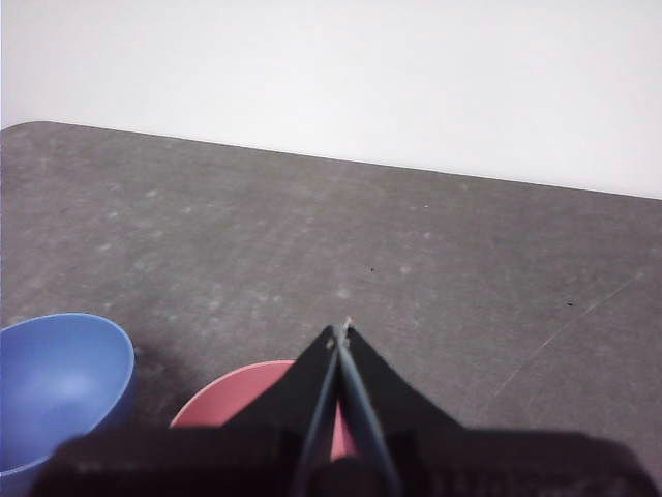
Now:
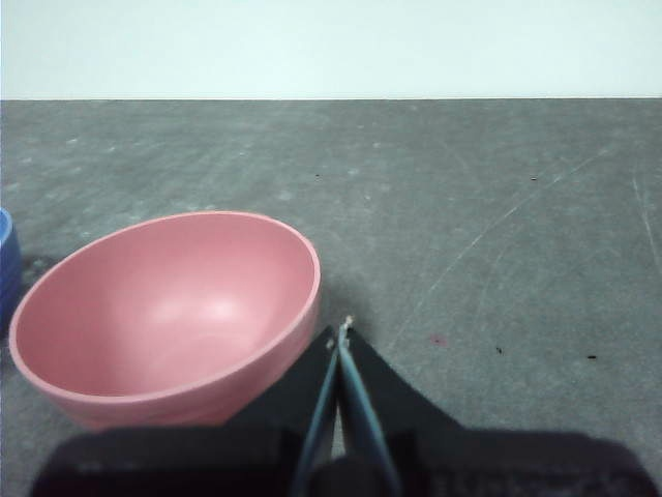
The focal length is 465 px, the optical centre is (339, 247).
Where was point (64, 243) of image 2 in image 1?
[156, 328]
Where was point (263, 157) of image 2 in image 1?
[323, 238]
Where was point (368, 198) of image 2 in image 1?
[418, 306]
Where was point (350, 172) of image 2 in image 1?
[402, 269]
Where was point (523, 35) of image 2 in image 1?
[578, 132]
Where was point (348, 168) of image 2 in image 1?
[400, 263]
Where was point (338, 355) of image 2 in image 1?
on the gripper
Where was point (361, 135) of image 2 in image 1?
[413, 220]
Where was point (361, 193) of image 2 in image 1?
[411, 299]
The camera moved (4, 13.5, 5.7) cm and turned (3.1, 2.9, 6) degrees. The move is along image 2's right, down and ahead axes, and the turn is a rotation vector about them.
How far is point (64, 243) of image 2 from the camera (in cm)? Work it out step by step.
In image 1: (156, 328)
Lens distortion: small
Corrected for the turn = (156, 328) rotated by (-3.1, -2.9, -6) degrees = (137, 377)
Shift in y = 377 - 243 = 134 px
Pixels from centre = 377 - 247 = 130 px
Depth = (focal length × move down - pixels from centre × move ahead) / shift = (465 × 13.5 - 130 × 5.7) / 134 = (6277.5 - 741) / 134 = 5536.5 / 134 = 41.3 cm
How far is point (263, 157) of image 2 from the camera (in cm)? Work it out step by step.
In image 1: (323, 238)
Lens distortion: small
Corrected for the turn = (323, 238) rotated by (-3.1, -2.9, -6) degrees = (300, 266)
Shift in y = 266 - 157 = 109 px
Pixels from centre = 266 - 247 = 19 px
Depth = (focal length × move down - pixels from centre × move ahead) / shift = (465 × 13.5 - 19 × 5.7) / 109 = (6277.5 - 108.3) / 109 = 6169.2 / 109 = 56.6 cm
